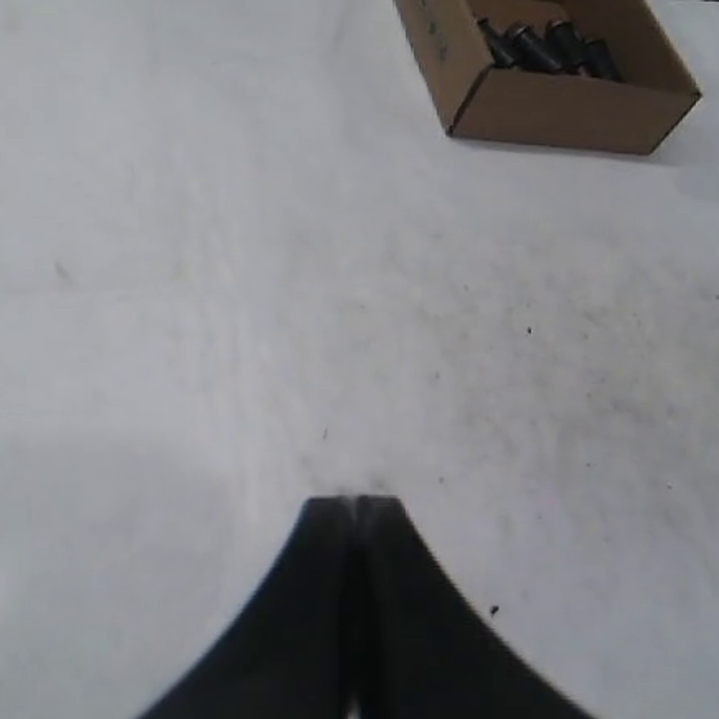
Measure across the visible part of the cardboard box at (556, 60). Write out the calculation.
Physical size: about 16.0 cm
Endpoints: (418, 60), (680, 60)
Size in pixels = 680 - 418 = 262 px
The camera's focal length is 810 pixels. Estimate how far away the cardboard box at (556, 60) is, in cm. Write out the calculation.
Depth = focal length * physical size / size in pixels = 810 * 16.0 / 262 = 49.5 cm
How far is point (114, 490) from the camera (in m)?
0.28
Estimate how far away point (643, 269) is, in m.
0.46
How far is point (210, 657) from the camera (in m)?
0.08
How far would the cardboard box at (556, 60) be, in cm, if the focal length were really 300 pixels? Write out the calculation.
Depth = focal length * physical size / size in pixels = 300 * 16.0 / 262 = 18.3 cm
